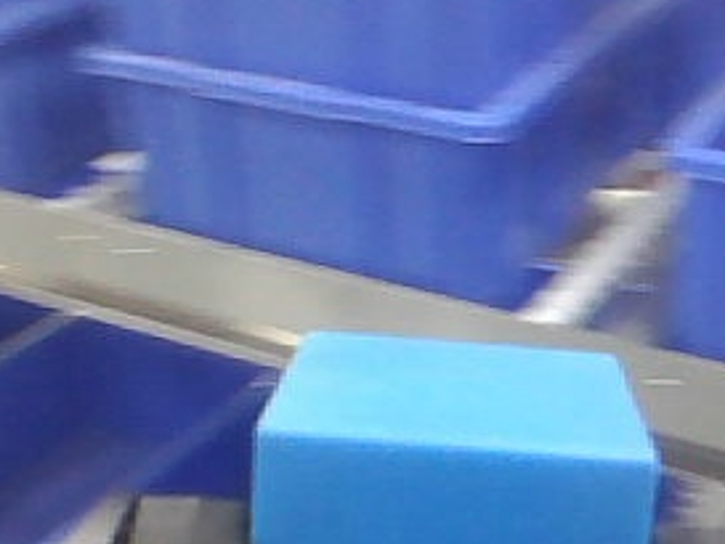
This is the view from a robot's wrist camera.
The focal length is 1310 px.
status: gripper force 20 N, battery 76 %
How far back from the matte sky-blue cube at (452, 518) is point (38, 110) along the optical axis? Roughly is fine. Write numbers in words. -> One hundred four centimetres.
I need to know if point (139, 298) is closer than 300 centimetres to the camera. True or false? -> True.
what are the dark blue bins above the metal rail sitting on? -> They're sitting on a metal rack.
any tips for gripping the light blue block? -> Grip opposite sides, squeeze gently
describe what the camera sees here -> A light blue block in the foreground, with blurry dark blue plastic bins on a metal rack behind it.
Farther one, point (492, 226) or point (3, 285)? -> Point (3, 285).
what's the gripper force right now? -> The gripper force is 20 N.
Which has the lower depth value, point (86, 27) or point (6, 465)? -> Point (86, 27).
